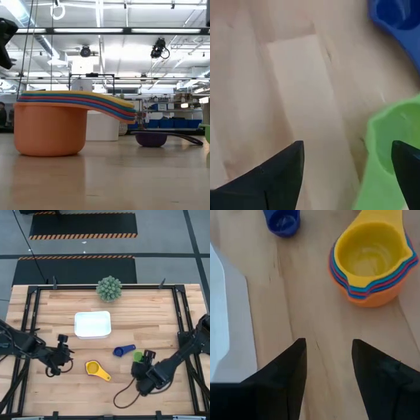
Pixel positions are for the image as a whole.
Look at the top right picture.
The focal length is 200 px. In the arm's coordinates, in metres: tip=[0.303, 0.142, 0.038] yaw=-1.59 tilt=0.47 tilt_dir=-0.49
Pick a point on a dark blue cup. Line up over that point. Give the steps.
Dark blue cup: at (411, 25)
Going straight down, the gripper lands at: (329, 139)
Error right in the image ≈ 0.067 m
Error up in the image ≈ 0.097 m
Image right, in the arm's axes = (cos(yaw), sin(yaw)) = (cos(-1.59), sin(-1.59)) = (-0.019, -1.000)
Image up, in the arm's axes = (-sin(yaw), cos(yaw)) = (1.000, -0.019)
Move = error right × image right + error up × image up = 0.067 × (-0.019, -1.000) + 0.097 × (1.000, -0.019) = (0.096, -0.069) m
Target = tip + move = (0.303, 0.142) + (0.096, -0.069) = (0.399, 0.073) m
Distance to move = √(0.096² + (-0.069)²) = 0.118 m
Lined up before the move (within 0.02 m)? 0.118 ≥ 0.02, so no
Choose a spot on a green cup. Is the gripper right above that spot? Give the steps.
Green cup: at (406, 132)
Going straight down, the gripper lands at: (329, 139)
Error right in the image ≈ 0.064 m
Error up in the image ≈ 0.006 m
Image right, in the arm's axes = (cos(yaw), sin(yaw)) = (cos(-1.59), sin(-1.59)) = (-0.019, -1.000)
Image up, in the arm's axes = (-sin(yaw), cos(yaw)) = (1.000, -0.019)
Move = error right × image right + error up × image up = 0.064 × (-0.019, -1.000) + 0.006 × (1.000, -0.019) = (0.005, -0.064) m
Target = tip + move = (0.303, 0.142) + (0.005, -0.064) = (0.308, 0.078) m
Distance to move = √(0.005² + (-0.064)²) = 0.064 m
Lined up (within 0.02 m)? 0.064 ≥ 0.02, so no
